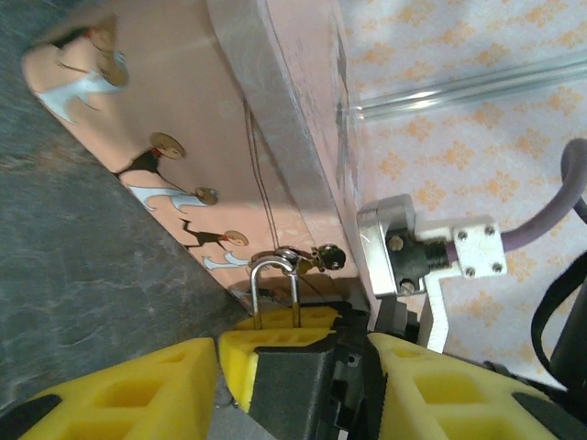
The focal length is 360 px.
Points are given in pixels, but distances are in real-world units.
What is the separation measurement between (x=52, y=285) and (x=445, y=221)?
0.14 m

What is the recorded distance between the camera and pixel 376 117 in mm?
748

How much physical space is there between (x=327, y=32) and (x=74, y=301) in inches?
6.73

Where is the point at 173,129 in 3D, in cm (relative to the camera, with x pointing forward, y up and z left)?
(12.6, 3.2, 4.0)

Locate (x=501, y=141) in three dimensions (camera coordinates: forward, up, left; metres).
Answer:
(0.662, 0.147, -0.393)

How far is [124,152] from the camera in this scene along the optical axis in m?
0.14

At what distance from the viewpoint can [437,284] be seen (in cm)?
14.2

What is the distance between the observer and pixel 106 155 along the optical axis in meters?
0.14

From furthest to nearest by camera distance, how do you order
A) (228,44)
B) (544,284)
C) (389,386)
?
(544,284)
(228,44)
(389,386)

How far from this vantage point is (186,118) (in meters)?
0.12

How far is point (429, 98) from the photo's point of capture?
0.71 metres

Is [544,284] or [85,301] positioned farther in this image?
[544,284]

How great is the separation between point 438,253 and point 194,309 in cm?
12.6

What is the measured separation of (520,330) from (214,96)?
0.65 metres

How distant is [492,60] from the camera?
63.8 centimetres

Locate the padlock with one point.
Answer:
[255,291]

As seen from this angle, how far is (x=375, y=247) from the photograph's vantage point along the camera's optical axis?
5.77 inches
